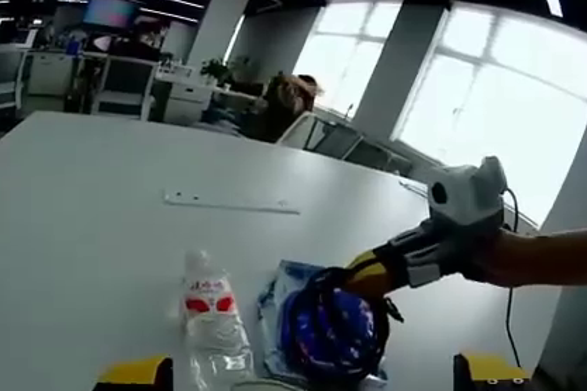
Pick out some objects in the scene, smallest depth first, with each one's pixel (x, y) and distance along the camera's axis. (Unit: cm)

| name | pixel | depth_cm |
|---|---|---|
| white ruler | [189, 197] | 52.0 |
| office chair | [338, 141] | 166.7 |
| office chair | [125, 83] | 180.0 |
| office chair | [397, 165] | 261.7 |
| office chair | [366, 154] | 281.1 |
| green potted plant | [218, 71] | 324.3 |

